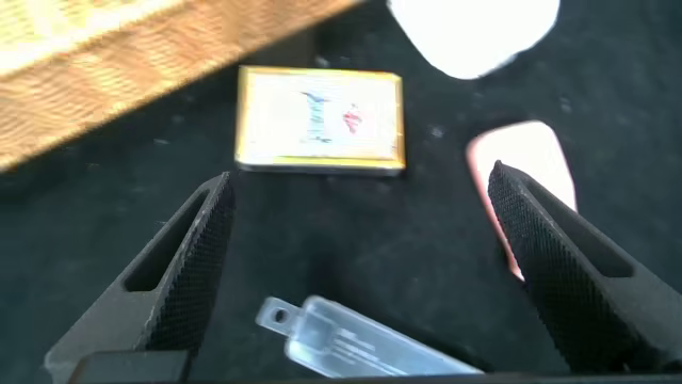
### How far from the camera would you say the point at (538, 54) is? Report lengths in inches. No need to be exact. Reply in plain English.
10 inches from the camera.

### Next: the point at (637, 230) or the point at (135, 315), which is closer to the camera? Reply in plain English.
Closer: the point at (135, 315)

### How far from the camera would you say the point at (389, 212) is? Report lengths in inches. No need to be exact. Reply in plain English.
Depth: 8 inches.

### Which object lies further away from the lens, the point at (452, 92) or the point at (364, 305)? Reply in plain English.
My answer is the point at (452, 92).

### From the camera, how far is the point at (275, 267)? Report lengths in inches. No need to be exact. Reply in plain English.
8 inches or so.

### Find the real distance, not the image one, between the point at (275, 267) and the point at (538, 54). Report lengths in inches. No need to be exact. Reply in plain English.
roughly 9 inches

